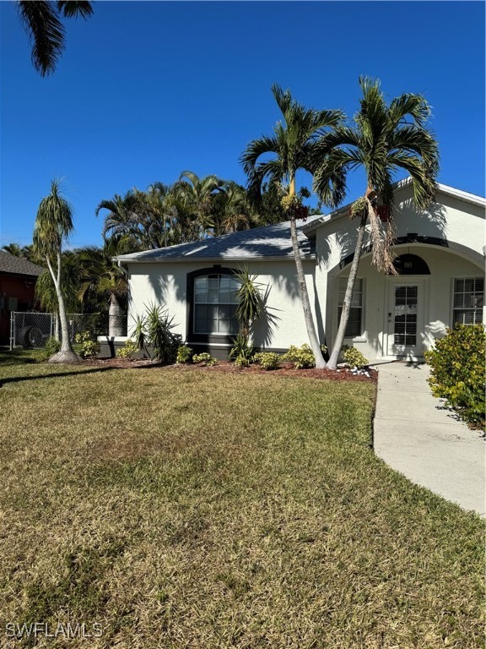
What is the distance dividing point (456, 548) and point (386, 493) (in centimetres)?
81

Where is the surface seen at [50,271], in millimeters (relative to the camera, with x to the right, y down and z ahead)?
(-5844, -1598, 12750)

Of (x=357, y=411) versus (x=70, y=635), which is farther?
(x=357, y=411)

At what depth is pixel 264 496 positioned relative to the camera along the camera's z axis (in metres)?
3.62

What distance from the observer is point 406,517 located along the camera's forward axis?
332 cm

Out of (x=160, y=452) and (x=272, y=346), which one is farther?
(x=272, y=346)

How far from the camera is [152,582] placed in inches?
101

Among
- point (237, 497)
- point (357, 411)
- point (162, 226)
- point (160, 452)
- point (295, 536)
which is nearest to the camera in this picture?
point (295, 536)

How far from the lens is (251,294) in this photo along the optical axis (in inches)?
456

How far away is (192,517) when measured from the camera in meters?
3.27

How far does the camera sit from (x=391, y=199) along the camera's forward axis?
980cm

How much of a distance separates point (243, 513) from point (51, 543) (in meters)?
1.39

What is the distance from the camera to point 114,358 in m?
13.1

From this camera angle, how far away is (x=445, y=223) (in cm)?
1012

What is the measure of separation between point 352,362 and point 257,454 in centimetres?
660

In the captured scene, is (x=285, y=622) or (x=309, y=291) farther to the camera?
(x=309, y=291)

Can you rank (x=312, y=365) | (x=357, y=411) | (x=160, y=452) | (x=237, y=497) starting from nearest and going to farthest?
1. (x=237, y=497)
2. (x=160, y=452)
3. (x=357, y=411)
4. (x=312, y=365)

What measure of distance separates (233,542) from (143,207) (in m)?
26.2

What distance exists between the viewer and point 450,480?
4102 mm

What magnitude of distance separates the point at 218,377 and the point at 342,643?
304 inches

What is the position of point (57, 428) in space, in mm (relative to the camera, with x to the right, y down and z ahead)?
(-2451, 1379, 5566)

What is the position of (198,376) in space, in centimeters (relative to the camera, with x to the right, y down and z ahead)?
(-105, 123, 994)

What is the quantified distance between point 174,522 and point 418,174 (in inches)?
343
